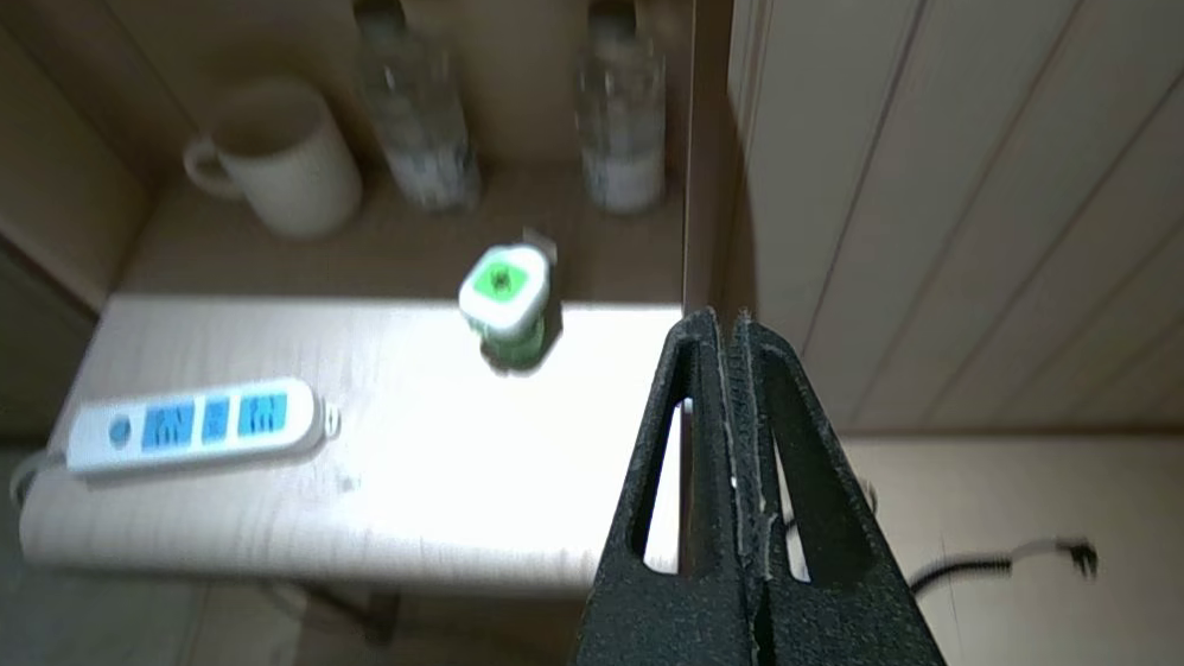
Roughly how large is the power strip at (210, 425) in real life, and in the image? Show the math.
Actual size ≈ 18.5 cm
Endpoints: (67, 444), (334, 409)
Size in pixels = √((334 − 67)² + (444 − 409)²) = 269 px
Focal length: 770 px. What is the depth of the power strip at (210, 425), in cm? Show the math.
Depth = focal length × actual size / size in pixels = 770 × 18.5 / 269 = 53.0 cm
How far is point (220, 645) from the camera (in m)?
1.19
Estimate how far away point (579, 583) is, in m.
0.51
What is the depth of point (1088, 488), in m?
1.32
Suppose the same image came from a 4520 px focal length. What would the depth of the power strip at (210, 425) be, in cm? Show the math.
Depth = focal length × actual size / size in pixels = 4520 × 18.5 / 269 = 310.9 cm
